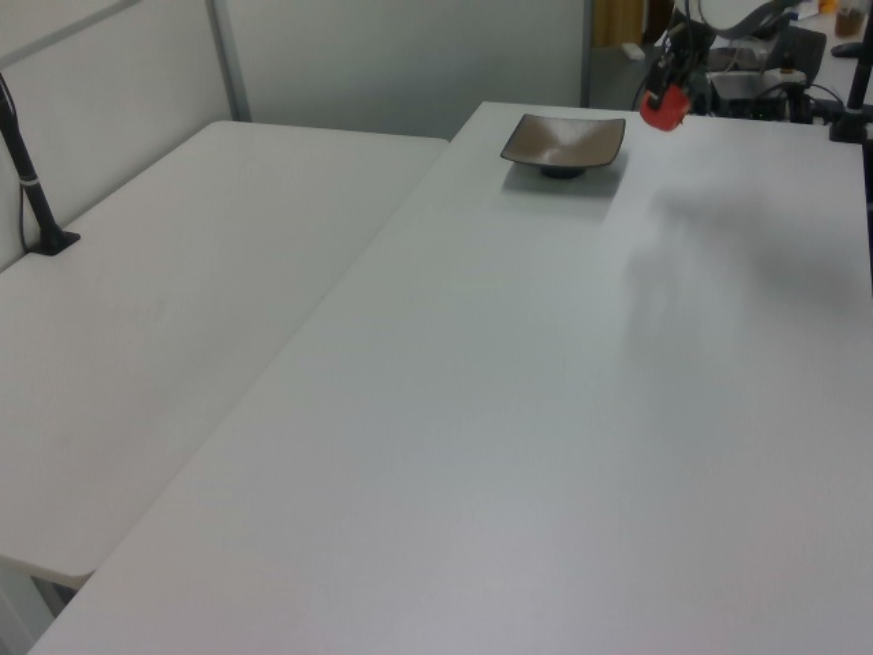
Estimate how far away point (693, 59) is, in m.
1.327
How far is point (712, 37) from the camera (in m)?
1.264
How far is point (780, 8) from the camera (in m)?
1.039
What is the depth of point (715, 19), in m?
1.095
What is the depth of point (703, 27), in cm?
124.4
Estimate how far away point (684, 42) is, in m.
1.269
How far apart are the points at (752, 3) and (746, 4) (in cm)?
0.7
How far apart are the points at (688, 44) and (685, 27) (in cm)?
2.5
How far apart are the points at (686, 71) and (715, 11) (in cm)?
28.6
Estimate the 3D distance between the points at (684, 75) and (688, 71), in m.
0.016
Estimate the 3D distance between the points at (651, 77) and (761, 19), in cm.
25.8
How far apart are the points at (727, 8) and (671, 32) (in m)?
0.208
